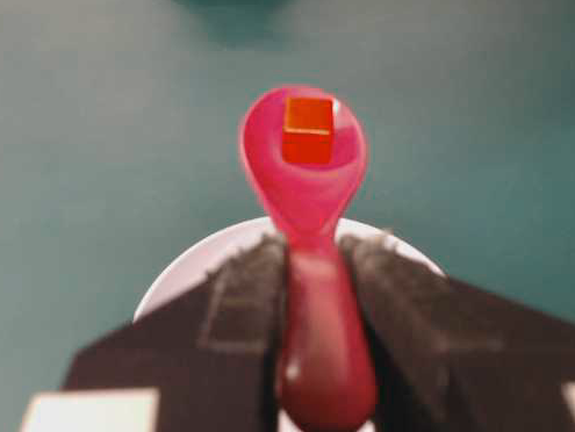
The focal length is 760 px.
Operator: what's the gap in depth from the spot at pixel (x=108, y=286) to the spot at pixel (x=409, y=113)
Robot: ~9.4 centimetres.
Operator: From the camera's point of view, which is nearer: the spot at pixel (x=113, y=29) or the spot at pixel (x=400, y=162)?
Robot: The spot at pixel (x=400, y=162).
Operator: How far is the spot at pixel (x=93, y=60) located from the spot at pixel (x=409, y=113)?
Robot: ~22.3 centimetres.
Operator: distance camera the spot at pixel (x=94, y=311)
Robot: ~40.1 centimetres.
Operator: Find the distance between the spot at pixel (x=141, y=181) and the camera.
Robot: ~46.0 centimetres.
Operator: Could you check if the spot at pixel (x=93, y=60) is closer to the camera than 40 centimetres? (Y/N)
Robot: N.
